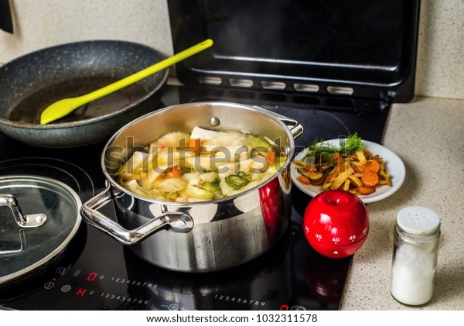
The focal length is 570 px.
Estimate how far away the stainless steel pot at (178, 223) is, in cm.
82.6
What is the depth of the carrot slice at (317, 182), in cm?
99.5
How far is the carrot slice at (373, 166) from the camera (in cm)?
98.8
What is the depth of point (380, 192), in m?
1.00
